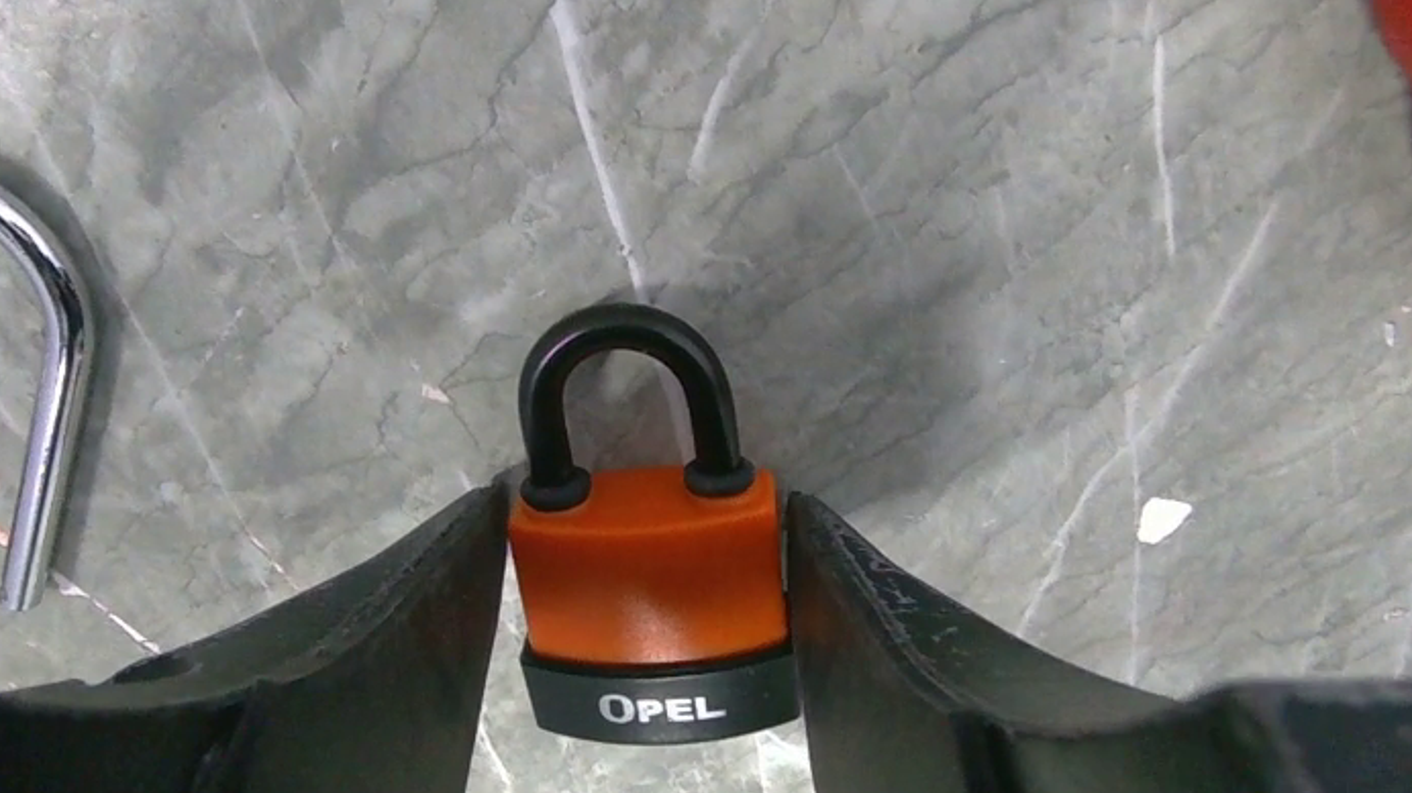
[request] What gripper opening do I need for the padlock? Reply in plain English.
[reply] Looks like 4.1 centimetres.
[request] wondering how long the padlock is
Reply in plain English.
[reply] Roughly 7.0 centimetres.
